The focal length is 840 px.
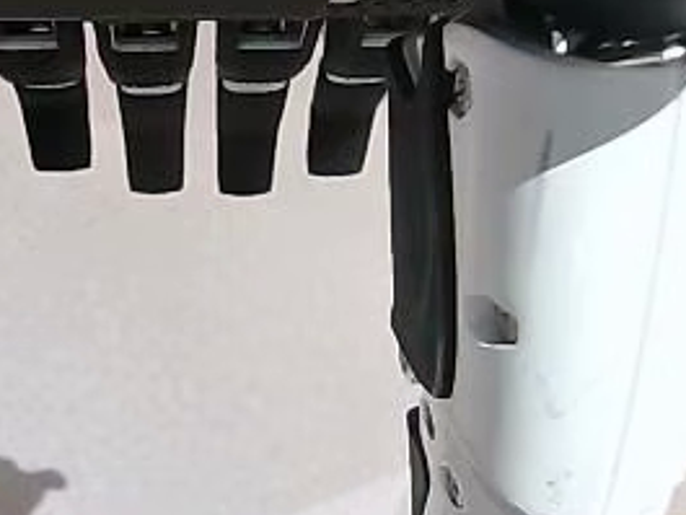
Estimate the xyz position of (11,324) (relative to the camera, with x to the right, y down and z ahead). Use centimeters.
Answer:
(-28.3, 5.8, 68.4)

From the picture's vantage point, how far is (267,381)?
2.534 ft

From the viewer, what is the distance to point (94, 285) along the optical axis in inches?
28.96

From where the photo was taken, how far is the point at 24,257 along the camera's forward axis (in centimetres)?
71.8

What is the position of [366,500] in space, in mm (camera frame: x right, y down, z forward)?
(17, 216, 766)

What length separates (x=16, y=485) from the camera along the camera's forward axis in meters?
0.63

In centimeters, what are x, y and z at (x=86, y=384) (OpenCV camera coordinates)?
(-21.8, 10.8, 69.1)

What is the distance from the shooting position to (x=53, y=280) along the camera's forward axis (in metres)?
0.72

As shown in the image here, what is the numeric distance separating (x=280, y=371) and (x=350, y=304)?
11.3 cm

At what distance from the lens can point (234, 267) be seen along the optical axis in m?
0.81

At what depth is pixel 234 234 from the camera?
0.83 meters

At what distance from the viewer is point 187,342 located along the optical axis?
0.75 m

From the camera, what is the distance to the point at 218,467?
0.71m

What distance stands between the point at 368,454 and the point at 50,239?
35.2 centimetres

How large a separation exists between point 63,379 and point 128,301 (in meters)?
0.10
